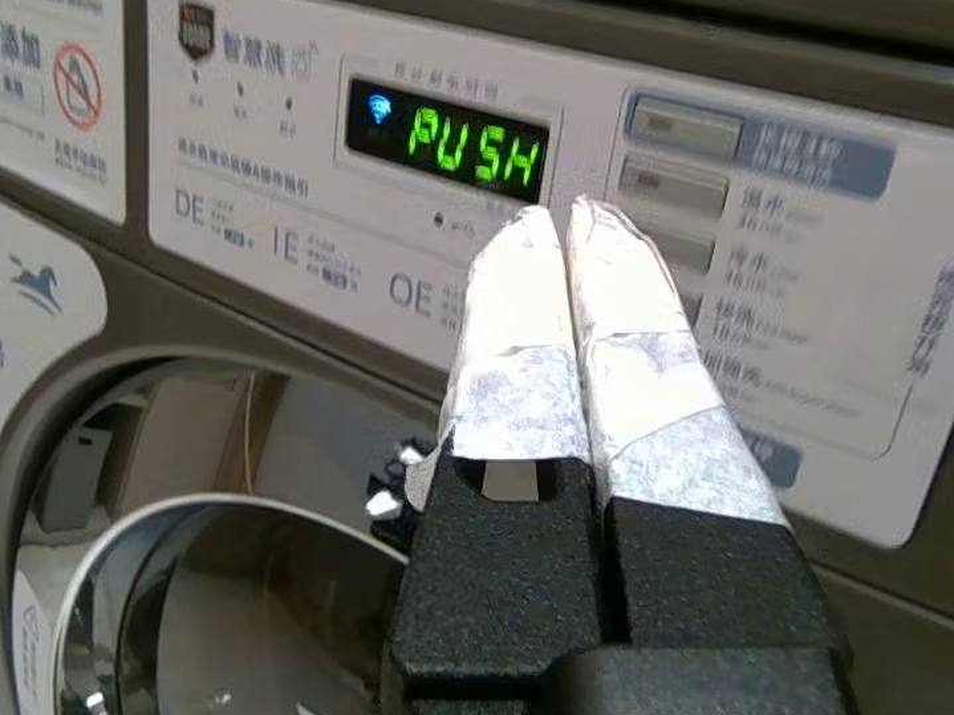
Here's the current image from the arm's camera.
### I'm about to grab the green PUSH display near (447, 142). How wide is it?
Approx. 2.3 cm

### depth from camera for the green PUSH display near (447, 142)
Approx. 26.2 cm

